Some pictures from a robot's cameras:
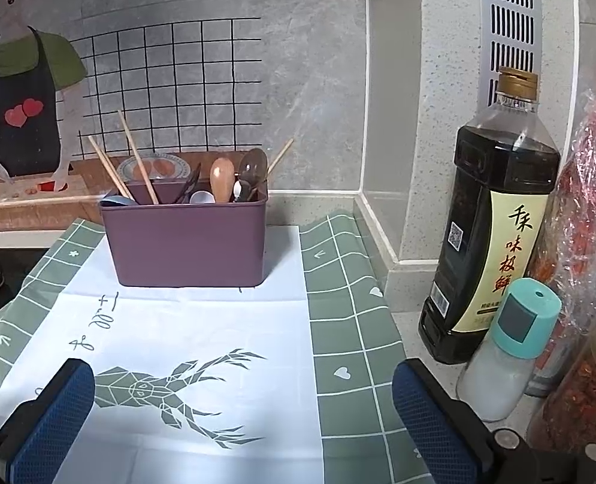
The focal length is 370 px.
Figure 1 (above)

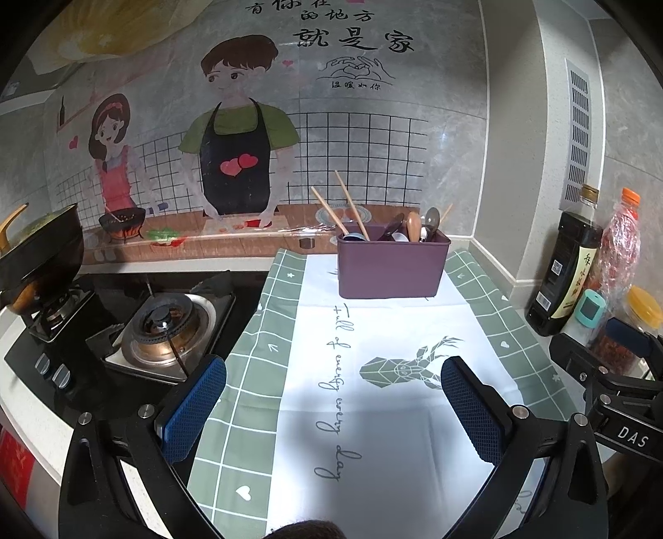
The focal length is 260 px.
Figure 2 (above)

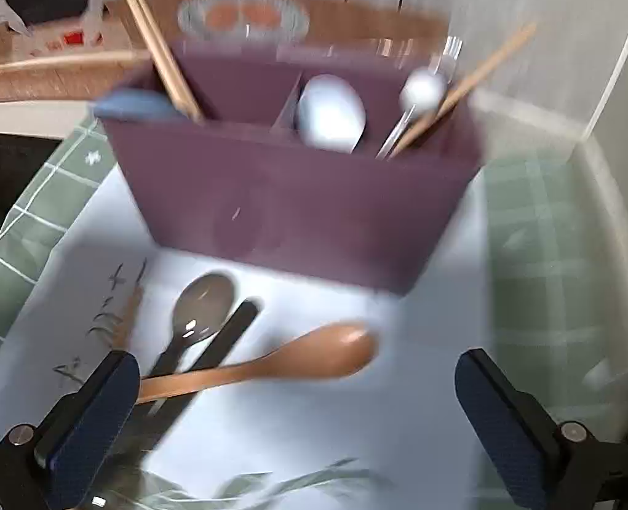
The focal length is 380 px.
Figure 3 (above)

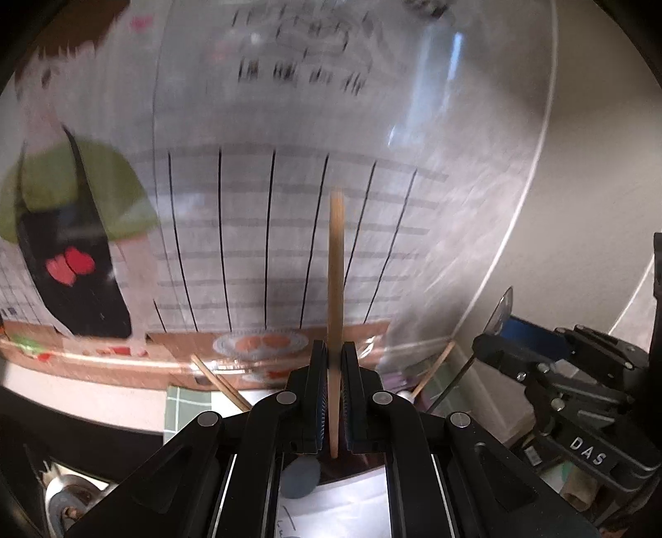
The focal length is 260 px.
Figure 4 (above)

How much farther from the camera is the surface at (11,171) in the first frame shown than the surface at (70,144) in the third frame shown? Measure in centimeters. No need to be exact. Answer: 21
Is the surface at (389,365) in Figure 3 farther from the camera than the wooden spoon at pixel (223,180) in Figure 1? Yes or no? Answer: No
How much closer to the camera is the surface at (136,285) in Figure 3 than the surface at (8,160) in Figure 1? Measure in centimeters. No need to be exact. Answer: 26
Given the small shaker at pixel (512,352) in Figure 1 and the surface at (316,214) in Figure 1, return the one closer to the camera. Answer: small shaker at pixel (512,352) in Figure 1
